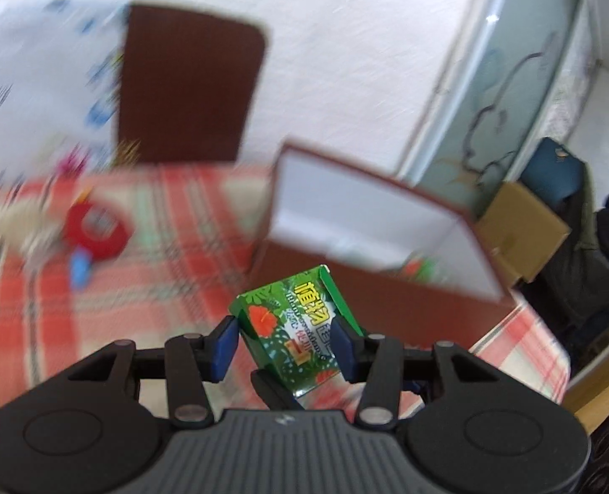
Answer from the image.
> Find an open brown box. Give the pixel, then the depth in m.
(359,214), 0.408 meters
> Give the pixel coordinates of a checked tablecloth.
(166,274)
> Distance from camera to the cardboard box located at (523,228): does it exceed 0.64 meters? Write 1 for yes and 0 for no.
1
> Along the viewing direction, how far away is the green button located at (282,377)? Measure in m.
Can't see any green button
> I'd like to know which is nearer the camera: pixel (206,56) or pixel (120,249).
Pixel (120,249)
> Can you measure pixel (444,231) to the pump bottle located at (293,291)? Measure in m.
Not found
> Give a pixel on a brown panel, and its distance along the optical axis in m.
(192,85), 0.366 meters
